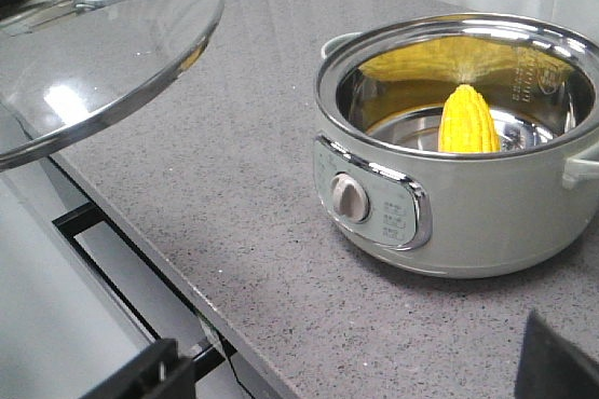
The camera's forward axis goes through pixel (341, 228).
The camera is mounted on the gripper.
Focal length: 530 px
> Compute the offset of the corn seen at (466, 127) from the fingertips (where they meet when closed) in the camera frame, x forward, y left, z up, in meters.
(0.326, -0.101, 0.115)
